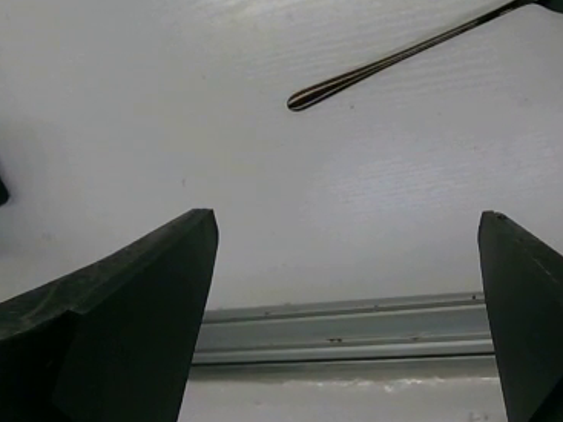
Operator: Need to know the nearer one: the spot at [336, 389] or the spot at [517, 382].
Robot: The spot at [517, 382].
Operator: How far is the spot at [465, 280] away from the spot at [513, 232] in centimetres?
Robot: 26.7 cm.
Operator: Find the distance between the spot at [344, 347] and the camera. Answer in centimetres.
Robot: 45.6 cm.
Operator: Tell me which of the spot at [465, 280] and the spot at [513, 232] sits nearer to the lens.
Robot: The spot at [513, 232].
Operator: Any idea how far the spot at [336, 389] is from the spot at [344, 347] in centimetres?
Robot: 3.4 cm.
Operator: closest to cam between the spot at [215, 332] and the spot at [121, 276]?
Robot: The spot at [121, 276].
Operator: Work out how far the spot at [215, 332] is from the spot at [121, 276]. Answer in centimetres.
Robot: 41.1 cm.
